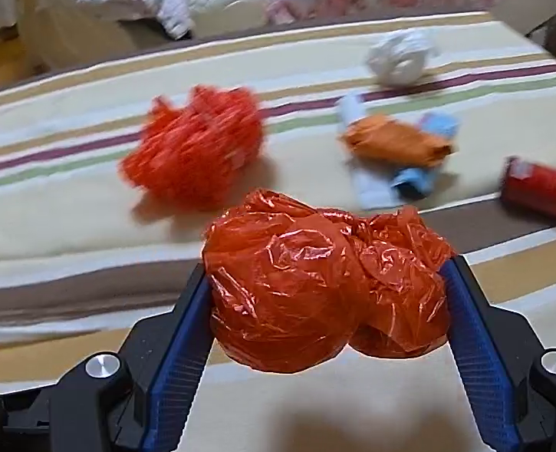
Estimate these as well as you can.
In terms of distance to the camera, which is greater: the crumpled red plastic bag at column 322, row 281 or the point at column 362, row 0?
The point at column 362, row 0

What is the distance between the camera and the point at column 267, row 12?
About 21.2 inches

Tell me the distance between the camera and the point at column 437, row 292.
About 4.1 inches

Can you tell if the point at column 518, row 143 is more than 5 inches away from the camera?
Yes

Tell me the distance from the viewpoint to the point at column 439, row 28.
About 14.8 inches

